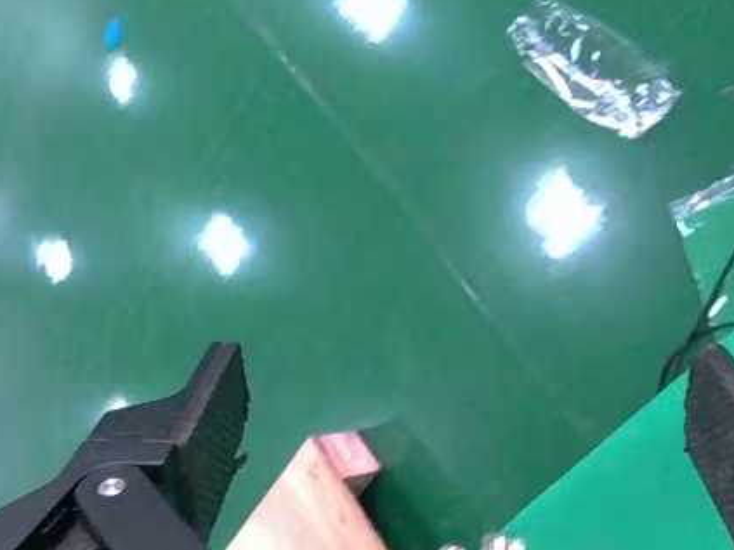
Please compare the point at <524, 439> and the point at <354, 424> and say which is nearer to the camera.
the point at <524, 439>
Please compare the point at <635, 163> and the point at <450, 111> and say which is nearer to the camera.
the point at <635, 163>
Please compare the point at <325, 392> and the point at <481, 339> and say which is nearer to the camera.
the point at <481, 339>
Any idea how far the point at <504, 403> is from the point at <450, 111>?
15.2 cm
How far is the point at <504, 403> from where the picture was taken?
34.9 cm
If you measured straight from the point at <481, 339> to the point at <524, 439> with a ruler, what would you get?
5.3 cm
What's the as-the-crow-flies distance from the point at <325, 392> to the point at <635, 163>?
20.9 cm
